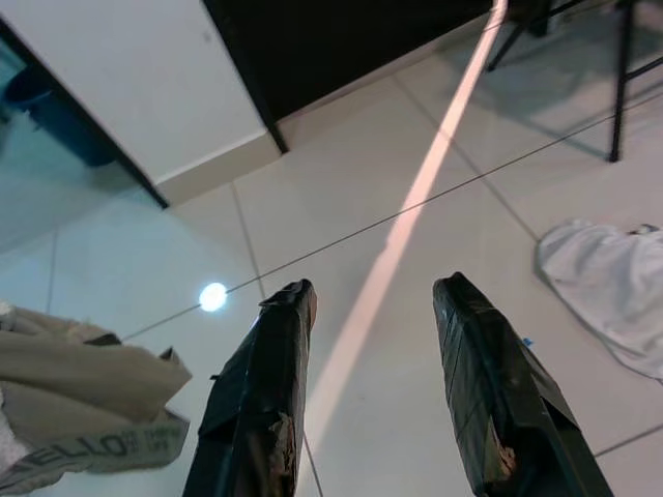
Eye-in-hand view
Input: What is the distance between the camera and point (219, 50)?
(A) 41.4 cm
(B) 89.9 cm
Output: (B) 89.9 cm
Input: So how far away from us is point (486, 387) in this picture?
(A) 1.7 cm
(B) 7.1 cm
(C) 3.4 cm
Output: (B) 7.1 cm
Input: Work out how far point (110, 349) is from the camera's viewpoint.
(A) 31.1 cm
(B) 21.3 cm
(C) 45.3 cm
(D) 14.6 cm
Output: (A) 31.1 cm
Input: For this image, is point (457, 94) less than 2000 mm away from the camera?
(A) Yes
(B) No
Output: (A) Yes
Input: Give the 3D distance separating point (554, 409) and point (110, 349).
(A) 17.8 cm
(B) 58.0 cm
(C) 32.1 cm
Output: (C) 32.1 cm
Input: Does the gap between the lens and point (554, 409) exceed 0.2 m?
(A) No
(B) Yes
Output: (A) No
